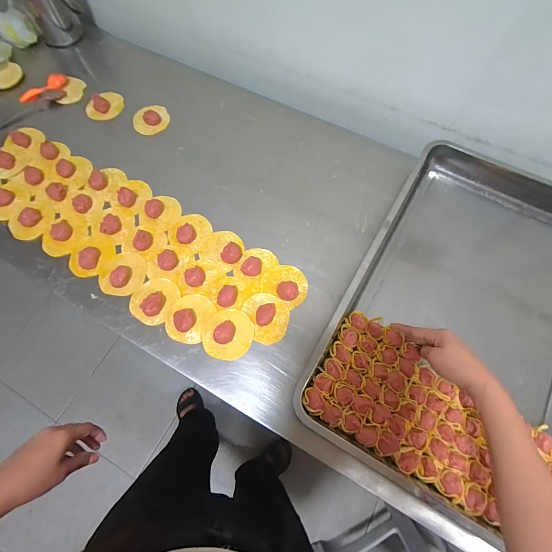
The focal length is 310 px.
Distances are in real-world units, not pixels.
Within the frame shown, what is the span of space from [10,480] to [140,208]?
442 millimetres

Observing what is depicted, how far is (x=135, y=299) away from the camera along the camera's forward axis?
0.536 meters

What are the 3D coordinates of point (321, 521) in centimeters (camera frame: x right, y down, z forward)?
(15.9, 85.5, 106.0)

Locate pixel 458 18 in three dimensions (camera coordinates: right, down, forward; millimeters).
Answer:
(305, -430, 521)

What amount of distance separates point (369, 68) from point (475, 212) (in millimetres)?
360

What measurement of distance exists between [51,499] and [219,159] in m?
1.232

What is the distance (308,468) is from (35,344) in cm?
118.4

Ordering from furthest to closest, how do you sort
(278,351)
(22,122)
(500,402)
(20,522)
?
(20,522), (22,122), (278,351), (500,402)

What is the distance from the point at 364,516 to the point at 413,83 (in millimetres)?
1296

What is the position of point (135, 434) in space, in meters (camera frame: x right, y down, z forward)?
(-0.538, 0.606, 1.164)

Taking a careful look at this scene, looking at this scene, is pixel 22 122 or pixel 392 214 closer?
pixel 392 214

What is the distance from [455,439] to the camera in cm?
43.1

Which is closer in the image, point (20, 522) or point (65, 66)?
point (65, 66)

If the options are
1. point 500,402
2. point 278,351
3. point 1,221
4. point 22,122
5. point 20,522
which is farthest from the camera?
point 20,522

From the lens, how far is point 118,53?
832 millimetres

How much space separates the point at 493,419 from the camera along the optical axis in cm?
34.0

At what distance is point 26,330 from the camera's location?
1.268m

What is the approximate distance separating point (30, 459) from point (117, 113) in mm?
672

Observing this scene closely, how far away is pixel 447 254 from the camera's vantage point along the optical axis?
0.587 metres

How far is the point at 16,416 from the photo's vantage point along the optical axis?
114.1cm

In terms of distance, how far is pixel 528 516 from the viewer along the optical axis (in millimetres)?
282

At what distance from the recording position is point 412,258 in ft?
1.891

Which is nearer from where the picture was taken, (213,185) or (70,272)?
(70,272)
